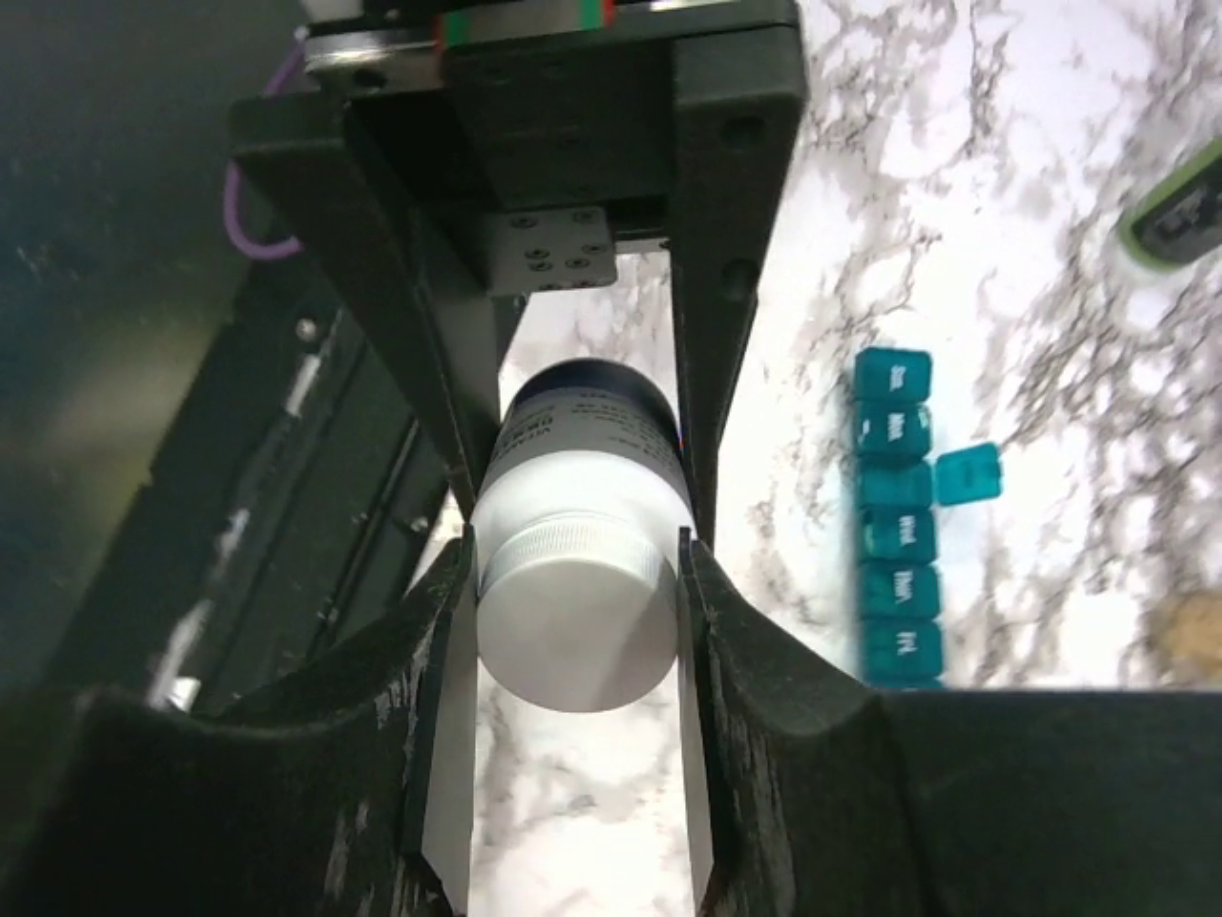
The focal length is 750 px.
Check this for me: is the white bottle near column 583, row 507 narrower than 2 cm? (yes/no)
no

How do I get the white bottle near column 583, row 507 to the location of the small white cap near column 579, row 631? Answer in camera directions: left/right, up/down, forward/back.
left: 0.0 cm, down: 2.2 cm and back: 0.8 cm

